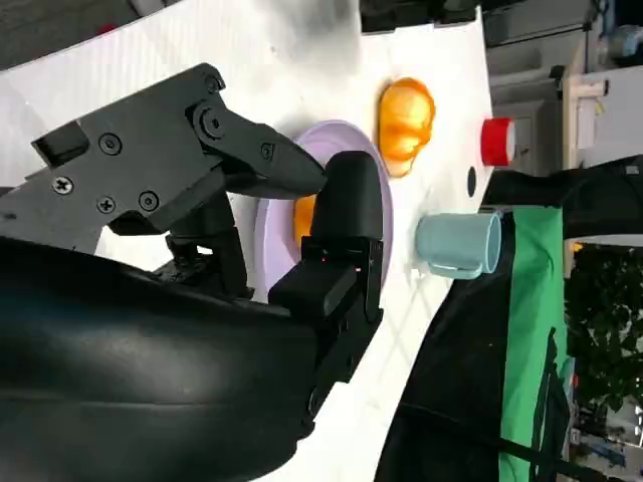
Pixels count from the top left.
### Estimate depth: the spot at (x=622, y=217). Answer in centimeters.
About 125.6 centimeters.

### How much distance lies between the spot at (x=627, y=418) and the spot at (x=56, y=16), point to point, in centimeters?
About 506.1 centimeters.

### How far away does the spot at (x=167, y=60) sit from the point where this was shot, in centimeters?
About 21.4 centimeters.

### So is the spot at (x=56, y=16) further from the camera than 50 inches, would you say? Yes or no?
No.

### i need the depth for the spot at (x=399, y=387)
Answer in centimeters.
About 53.5 centimeters.

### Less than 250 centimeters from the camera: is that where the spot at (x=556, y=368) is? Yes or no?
Yes.

